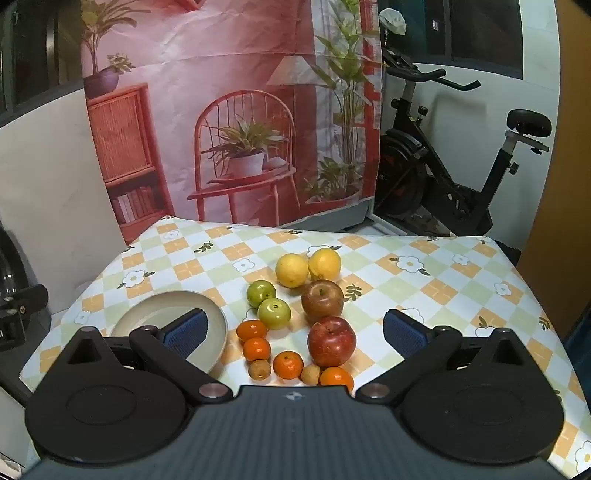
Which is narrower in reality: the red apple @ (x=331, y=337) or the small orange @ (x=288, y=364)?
The small orange.

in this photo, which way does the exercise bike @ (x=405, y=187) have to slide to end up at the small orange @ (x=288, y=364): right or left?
Left.

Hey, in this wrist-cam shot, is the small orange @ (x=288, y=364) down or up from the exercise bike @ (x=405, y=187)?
Down.

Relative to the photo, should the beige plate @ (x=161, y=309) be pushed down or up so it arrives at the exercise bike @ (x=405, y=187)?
Up.

